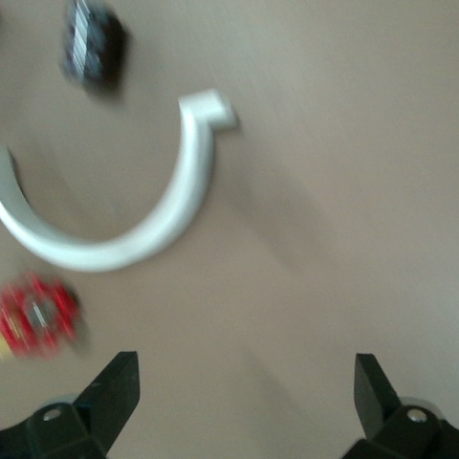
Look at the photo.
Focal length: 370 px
Suppose the camera faces due south. Is the dark electrolytic capacitor at (96,35) on the east or west side of the white curved strip at (206,114)? -> east
Suppose the dark electrolytic capacitor at (96,35) is dragged straight away from the white curved strip at (206,114). Which way does it move in the camera's view, right or left? -> left
